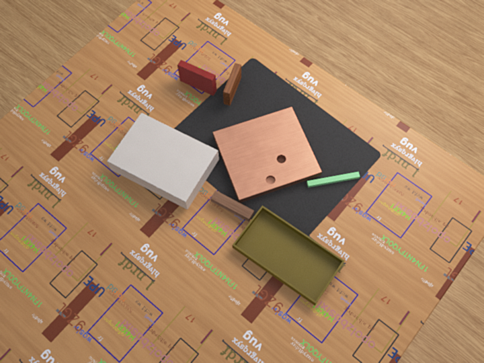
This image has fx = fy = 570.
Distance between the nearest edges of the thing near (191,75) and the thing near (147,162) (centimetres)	11.3
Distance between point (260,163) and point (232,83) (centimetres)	16.3
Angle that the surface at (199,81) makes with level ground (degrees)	90
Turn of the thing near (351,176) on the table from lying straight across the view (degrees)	11
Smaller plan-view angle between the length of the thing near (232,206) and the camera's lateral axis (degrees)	30
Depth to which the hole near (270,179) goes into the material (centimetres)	0.8
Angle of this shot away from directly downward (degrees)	24
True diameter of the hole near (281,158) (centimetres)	1.8
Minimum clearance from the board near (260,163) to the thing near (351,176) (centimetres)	0.4
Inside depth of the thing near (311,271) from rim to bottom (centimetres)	1.4
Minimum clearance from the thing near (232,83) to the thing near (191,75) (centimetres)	2.3
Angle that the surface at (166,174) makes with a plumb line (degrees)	90
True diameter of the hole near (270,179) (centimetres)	1.7
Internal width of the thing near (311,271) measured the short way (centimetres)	8.4
